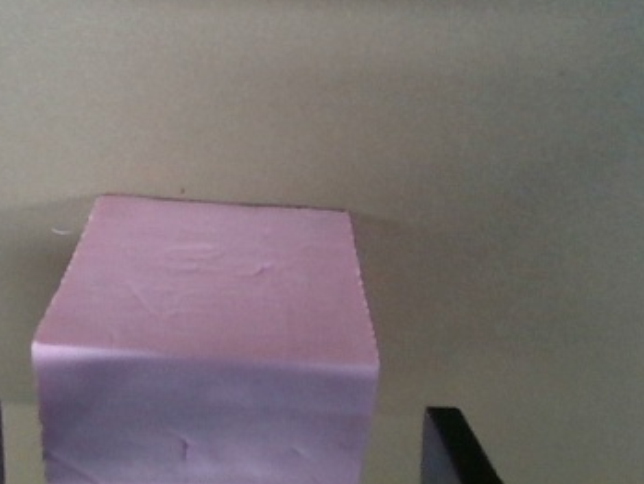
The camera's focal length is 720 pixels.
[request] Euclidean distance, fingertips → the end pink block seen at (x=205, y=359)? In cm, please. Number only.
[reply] 4.4
